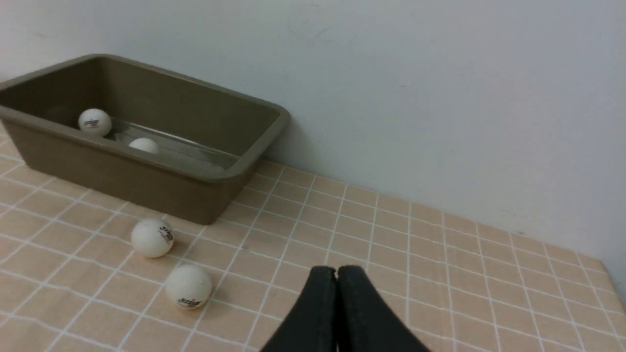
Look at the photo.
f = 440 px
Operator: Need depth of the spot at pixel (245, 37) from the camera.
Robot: I'd estimate 23.3 in.
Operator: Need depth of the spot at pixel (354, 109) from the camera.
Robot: I'd estimate 23.9 in.
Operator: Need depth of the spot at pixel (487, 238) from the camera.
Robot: I'd estimate 24.4 in.
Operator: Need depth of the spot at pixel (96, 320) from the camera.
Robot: I'd estimate 15.1 in.
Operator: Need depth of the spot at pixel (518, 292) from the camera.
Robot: I'd estimate 21.1 in.
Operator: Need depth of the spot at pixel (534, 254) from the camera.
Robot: I'd estimate 24.0 in.
